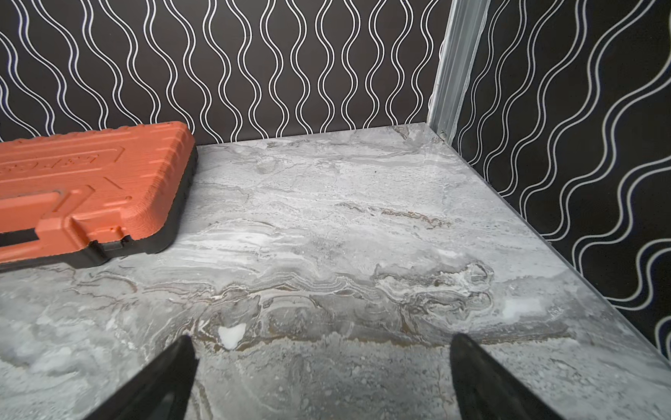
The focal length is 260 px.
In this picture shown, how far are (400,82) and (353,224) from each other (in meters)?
0.292

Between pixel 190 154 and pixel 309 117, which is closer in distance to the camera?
pixel 190 154

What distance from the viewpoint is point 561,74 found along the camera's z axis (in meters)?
0.285

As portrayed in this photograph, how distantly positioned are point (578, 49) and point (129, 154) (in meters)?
0.488

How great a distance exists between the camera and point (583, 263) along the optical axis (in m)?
0.281

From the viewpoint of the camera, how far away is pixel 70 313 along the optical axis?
206 millimetres

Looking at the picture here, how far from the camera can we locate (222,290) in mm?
225

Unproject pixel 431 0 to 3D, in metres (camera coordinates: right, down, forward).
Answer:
(0.145, -0.295, 0.389)

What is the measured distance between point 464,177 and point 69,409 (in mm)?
425

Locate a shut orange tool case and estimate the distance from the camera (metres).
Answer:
(68, 190), 0.229 metres

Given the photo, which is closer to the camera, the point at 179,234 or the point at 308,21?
the point at 179,234

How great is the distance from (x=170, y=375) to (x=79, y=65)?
502mm

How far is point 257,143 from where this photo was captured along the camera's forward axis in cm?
42.1

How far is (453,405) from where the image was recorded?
168 mm

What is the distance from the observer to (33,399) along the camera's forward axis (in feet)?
0.537

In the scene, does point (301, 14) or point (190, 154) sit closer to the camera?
point (190, 154)

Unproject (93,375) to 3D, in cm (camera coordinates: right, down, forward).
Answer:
(-17.0, 10.9, 17.5)

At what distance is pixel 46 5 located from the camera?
1.045 feet
